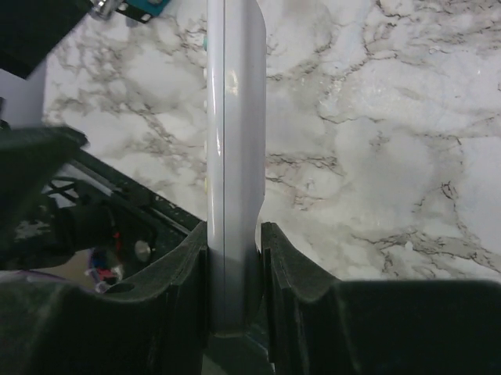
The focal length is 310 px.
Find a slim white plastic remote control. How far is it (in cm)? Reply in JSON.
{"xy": [236, 21], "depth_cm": 10.4}
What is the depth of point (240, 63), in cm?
10.5
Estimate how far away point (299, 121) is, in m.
0.28
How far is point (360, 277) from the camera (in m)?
0.26
